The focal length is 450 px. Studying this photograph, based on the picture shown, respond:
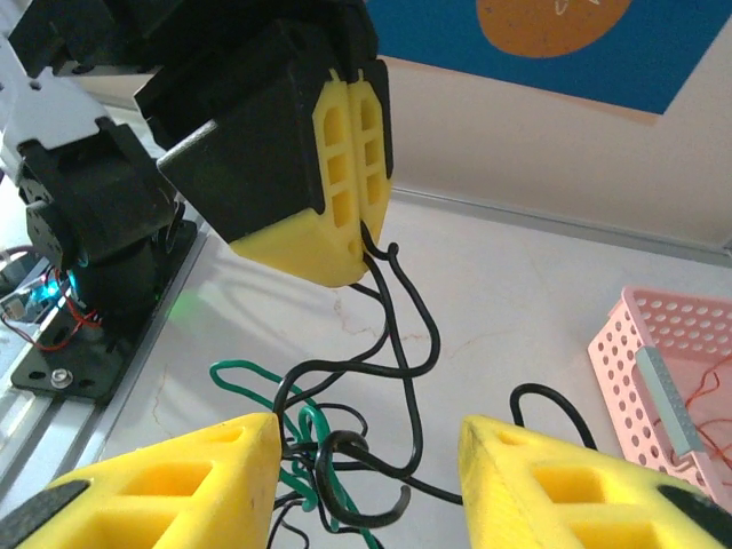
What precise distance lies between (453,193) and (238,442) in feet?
1.873

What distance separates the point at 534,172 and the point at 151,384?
53.2 centimetres

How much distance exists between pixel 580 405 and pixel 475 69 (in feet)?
1.262

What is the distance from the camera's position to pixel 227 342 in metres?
0.375

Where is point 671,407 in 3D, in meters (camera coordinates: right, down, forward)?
(0.208, 0.090, 0.301)

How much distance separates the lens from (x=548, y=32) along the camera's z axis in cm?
49.0

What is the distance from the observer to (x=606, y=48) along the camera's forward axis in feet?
1.629

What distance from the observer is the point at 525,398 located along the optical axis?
38.6 cm

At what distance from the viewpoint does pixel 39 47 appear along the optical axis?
0.110m

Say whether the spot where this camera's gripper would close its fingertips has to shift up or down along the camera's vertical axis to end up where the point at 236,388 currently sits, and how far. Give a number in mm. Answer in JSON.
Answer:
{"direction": "down", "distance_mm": 55}

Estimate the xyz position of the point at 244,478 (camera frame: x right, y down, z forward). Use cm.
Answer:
(-1.9, 3.2, 6.9)

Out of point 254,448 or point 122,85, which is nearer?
point 254,448

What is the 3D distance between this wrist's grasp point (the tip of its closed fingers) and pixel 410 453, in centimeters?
26.4

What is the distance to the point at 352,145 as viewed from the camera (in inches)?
5.31

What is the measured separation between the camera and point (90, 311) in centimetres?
35.3

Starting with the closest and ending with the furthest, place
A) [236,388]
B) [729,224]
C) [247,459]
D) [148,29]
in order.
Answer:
1. [247,459]
2. [148,29]
3. [236,388]
4. [729,224]

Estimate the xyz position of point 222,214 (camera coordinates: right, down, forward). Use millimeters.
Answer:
(-42, -18, 133)

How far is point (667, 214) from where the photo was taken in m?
0.644

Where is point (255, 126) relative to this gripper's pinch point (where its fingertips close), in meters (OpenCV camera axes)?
(-0.029, -0.072, 0.022)

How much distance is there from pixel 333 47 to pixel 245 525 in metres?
0.122

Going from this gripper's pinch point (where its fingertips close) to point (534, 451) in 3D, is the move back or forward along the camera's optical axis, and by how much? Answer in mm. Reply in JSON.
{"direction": "back", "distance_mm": 20}

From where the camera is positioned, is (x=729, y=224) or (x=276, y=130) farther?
(x=729, y=224)

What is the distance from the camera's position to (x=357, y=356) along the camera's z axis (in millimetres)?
384

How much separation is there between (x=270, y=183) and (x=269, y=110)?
0.063 feet

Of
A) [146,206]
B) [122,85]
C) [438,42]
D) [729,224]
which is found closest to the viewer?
[146,206]

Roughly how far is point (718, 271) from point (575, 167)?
21.8 centimetres

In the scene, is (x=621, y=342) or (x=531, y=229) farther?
(x=531, y=229)
